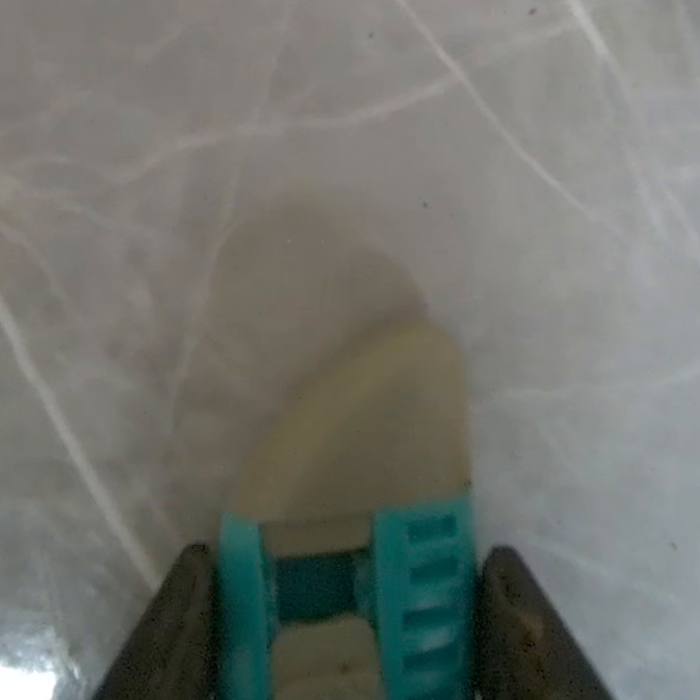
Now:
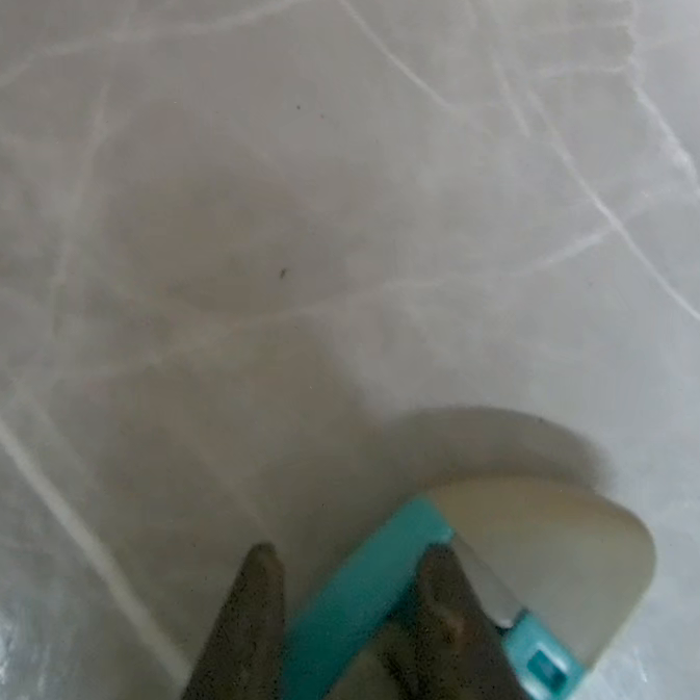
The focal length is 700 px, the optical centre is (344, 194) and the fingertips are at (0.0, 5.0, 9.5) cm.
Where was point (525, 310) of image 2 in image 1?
[659, 426]
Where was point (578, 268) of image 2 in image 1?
out of view
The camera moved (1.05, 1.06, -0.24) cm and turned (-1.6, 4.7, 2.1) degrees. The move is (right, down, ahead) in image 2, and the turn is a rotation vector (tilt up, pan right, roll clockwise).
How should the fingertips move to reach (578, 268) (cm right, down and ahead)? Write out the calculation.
Same point in image 1: out of view, so can't triangulate
Estimated depth ≈ 11.4 cm
Right of the camera = (x - centre x) · depth / focal length = (578 - 344) · 11.4 / 700 = 3.8 cm
Down from the camera = (y - centre y) · depth / focal length = (268 - 194) · 11.4 / 700 = 1.2 cm
Offset = (right, down, depth) - fingertips = (3.8, 1.2, 11.4) - (0.0, 5.0, 9.5) = (3.8, -3.8, 1.9) cm
Between the fingers? no
